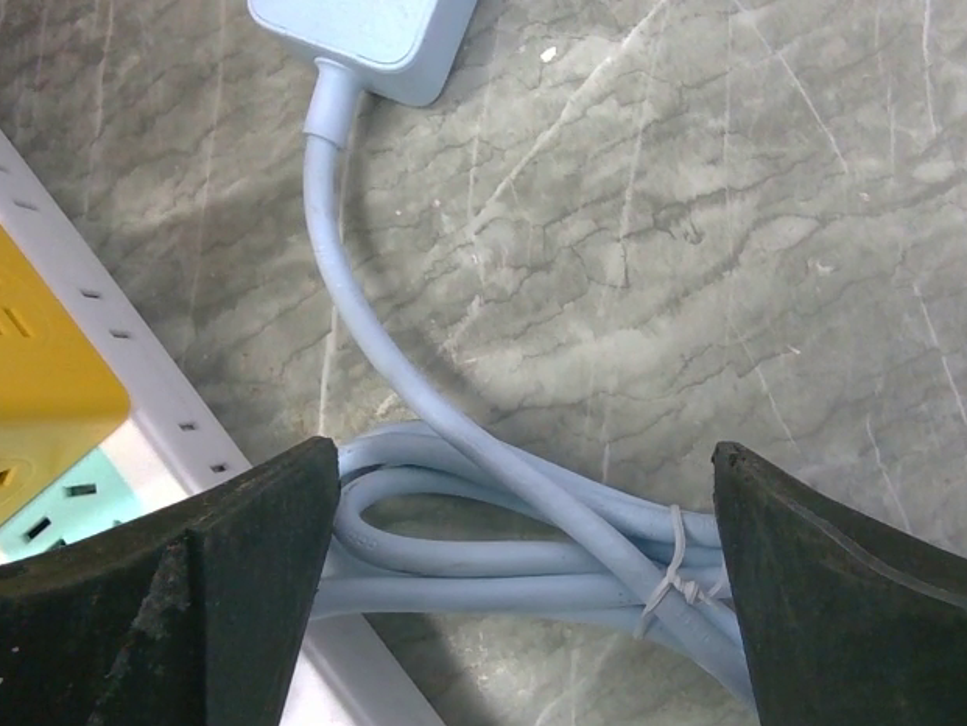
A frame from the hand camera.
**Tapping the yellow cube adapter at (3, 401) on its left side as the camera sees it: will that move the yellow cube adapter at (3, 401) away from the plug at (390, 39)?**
no

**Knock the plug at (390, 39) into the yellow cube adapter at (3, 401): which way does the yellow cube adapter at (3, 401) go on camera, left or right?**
left

